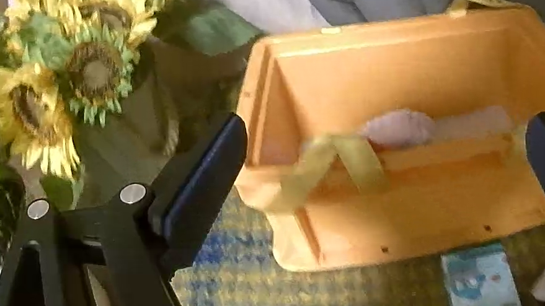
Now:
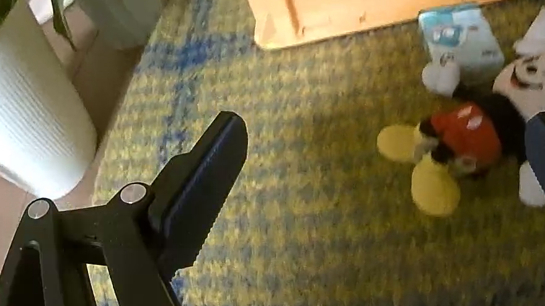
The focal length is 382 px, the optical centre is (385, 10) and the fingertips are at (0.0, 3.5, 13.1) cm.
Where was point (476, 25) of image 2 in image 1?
[498, 273]
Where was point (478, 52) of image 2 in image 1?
[498, 304]
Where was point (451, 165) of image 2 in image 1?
out of view
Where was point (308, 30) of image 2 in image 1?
[329, 255]
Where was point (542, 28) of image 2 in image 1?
out of view
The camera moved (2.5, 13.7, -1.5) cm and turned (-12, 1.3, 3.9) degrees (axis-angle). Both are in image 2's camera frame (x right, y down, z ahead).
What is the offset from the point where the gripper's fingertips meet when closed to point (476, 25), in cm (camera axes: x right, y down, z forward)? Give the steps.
In image 1: (498, 273)
Lens distortion: too large to triangulate
Estimated depth ≈ 29.6 cm
Right of the camera ≈ 7.2 cm
Down from the camera ≈ 1.1 cm
Offset = (right, down, depth) - fingertips = (7.2, 1.1, 29.6) - (0.0, 3.5, 13.1) = (7.2, -2.4, 16.5) cm
Between the fingers? no
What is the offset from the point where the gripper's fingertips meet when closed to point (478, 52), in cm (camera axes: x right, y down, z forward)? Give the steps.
In image 1: (498, 304)
Lens distortion: too large to triangulate
Estimated depth ≈ 27.2 cm
Right of the camera ≈ 6.8 cm
Down from the camera ≈ 3.0 cm
Offset = (right, down, depth) - fingertips = (6.8, 3.0, 27.2) - (0.0, 3.5, 13.1) = (6.8, -0.5, 14.1) cm
Between the fingers? no
